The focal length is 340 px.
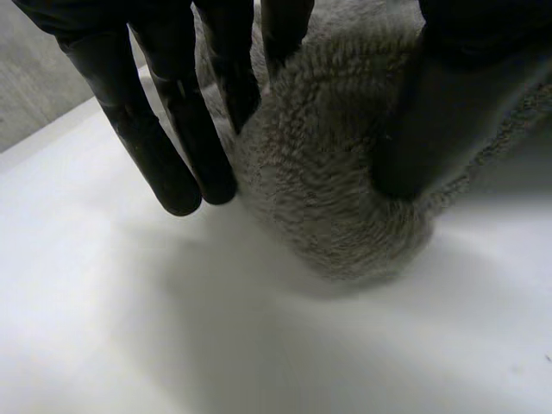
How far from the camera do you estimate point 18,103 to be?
53.2cm

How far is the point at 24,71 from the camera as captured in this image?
53.0 centimetres

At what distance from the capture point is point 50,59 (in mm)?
553
